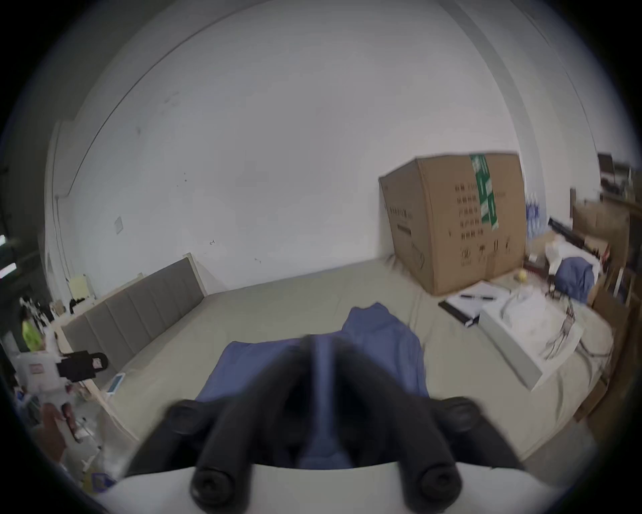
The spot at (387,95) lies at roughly 90.8 centimetres from the camera.
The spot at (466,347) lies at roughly 36.3 centimetres from the camera.
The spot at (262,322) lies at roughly 78.8 centimetres from the camera.
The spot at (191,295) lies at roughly 122.8 centimetres from the camera.
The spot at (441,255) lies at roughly 58.5 centimetres from the camera.
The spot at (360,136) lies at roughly 102.1 centimetres from the camera.
